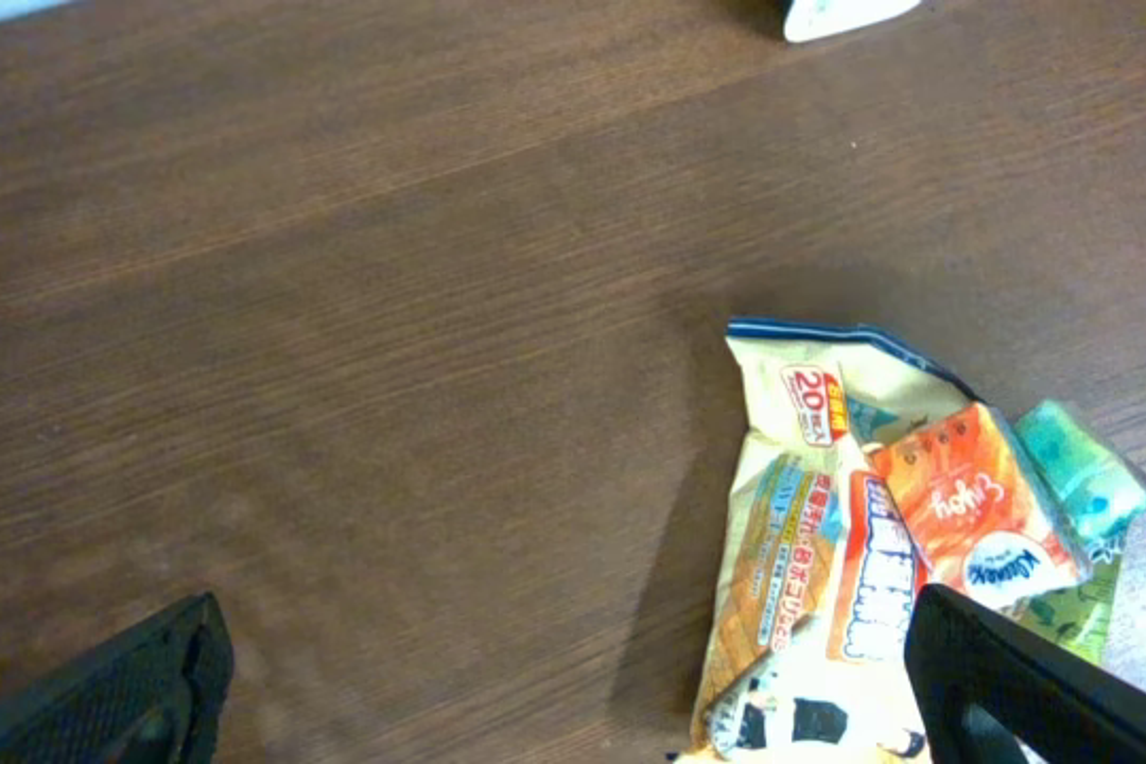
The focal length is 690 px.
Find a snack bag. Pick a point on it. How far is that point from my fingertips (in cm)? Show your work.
Where the fingertips would meet: pixel (567, 627), depth ≈ 9.5 cm
Snack bag: pixel (987, 527), depth ≈ 28.2 cm
Forward = object depth - fingertip depth = 28.2 - 9.5 = 18.7 cm
Right of the fingertips ≈ 17.1 cm
Down from the fingertips ≈ 2.5 cm
Total distance = √(forward² + right² + down²) = √(18.7² + 17.1² + 2.5²) = 25.5 cm
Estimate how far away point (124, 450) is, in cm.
33.4
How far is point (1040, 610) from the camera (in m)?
0.298
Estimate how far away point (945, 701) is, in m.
0.083
